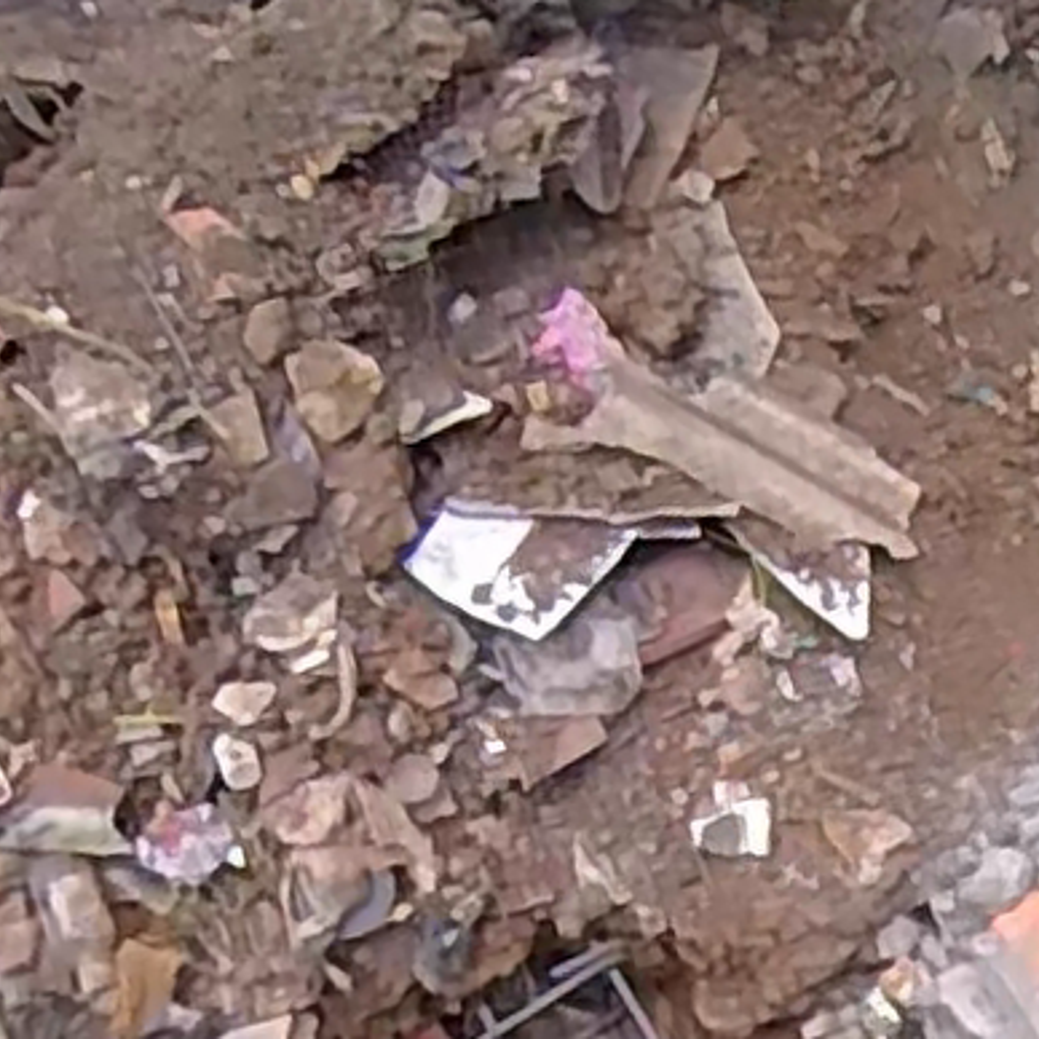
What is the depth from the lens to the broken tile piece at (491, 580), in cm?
157.4
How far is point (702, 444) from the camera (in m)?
1.597
